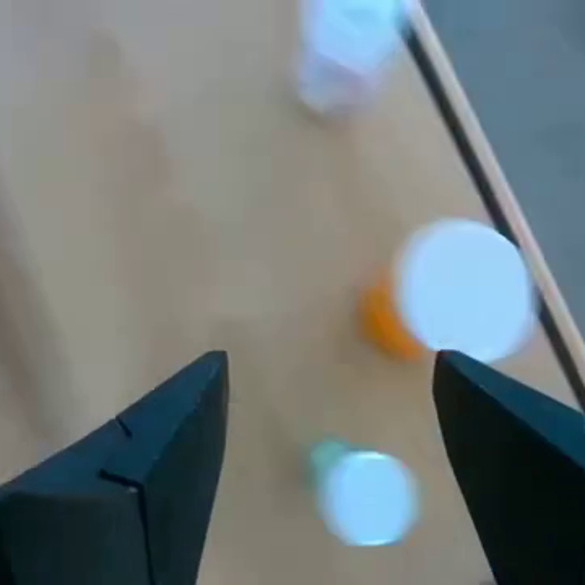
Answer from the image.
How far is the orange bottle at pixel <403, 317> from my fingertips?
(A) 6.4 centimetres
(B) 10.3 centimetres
A
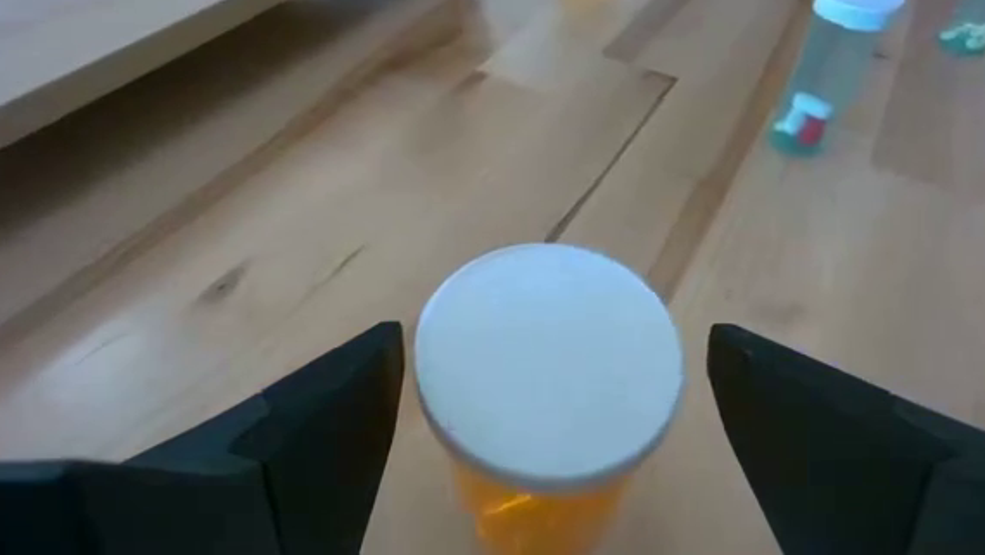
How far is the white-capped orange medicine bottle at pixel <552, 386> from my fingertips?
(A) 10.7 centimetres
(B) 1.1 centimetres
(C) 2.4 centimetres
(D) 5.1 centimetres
C
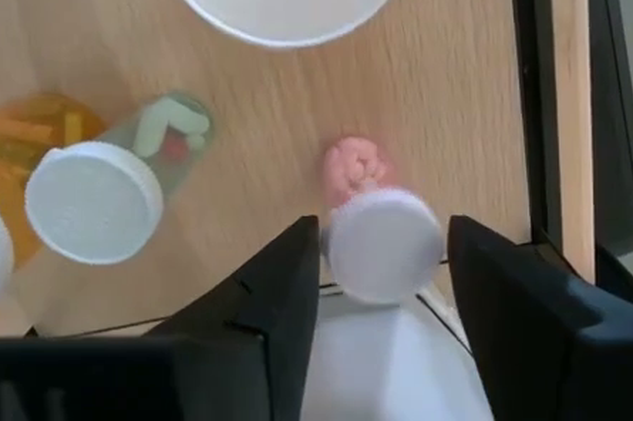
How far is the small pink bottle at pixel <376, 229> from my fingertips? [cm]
1.0 centimetres
